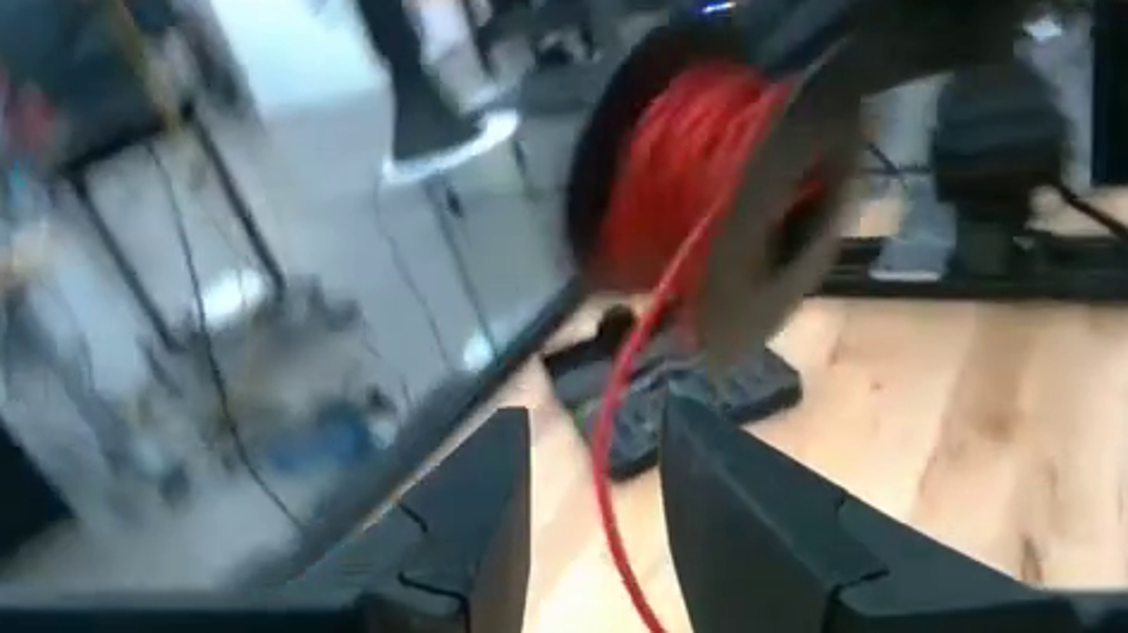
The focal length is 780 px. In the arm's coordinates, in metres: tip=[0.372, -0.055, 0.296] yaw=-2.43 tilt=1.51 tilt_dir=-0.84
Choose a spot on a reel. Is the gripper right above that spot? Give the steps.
Reel: at (708, 161)
Going straight down, the gripper lands: below the picture
Error right in the picture ~ 0.033 m
Error up in the picture ~ 0.057 m
Picture right, in the arm's axes = (cos(yaw), sin(yaw)) = (cos(-2.43), sin(-2.43)) = (-0.757, -0.653)
Picture up, in the arm's axes = (-sin(yaw), cos(yaw)) = (0.653, -0.757)
Move = error right * picture right + error up * picture up = 0.033 * (-0.757, -0.653) + 0.057 * (0.653, -0.757) = (0.012, -0.065) m
Target = tip + move = (0.372, -0.055) + (0.012, -0.065) = (0.384, -0.120) m
Length of the move = sqrt(0.012**2 + (-0.065)**2) = 0.066 m
Lined up (within 0.02 m)? 0.066 >= 0.02, so no
